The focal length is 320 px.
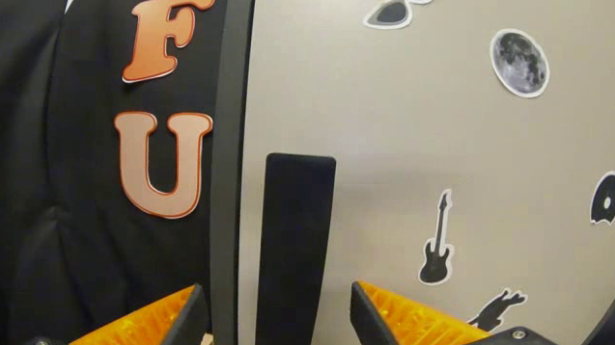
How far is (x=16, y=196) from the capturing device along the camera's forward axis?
2.042ft

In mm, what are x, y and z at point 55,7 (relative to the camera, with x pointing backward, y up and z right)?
(-662, 639, -834)

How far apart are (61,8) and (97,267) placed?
3.334ft

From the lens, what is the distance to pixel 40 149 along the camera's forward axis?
707mm

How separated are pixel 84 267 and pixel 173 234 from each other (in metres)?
0.377

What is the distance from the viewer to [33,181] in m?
0.680

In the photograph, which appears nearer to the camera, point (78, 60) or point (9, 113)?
point (9, 113)

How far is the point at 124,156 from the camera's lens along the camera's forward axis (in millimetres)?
743

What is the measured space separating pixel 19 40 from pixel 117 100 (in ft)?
1.438

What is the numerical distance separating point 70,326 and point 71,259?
287 mm

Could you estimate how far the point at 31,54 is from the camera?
2.052 ft

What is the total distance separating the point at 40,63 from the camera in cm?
66.7

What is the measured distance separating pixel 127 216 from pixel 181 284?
0.261 meters

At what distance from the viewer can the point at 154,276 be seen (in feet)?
2.535

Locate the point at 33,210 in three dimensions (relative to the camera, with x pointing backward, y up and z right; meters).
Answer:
(-0.673, -0.146, -0.804)

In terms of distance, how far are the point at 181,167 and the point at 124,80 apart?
33.4cm

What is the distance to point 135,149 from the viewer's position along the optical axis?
0.737 meters

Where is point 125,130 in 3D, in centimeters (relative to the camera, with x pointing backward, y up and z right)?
(-73.6, 12.5, -48.3)

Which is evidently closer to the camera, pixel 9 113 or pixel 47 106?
pixel 9 113

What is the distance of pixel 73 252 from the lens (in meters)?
0.753
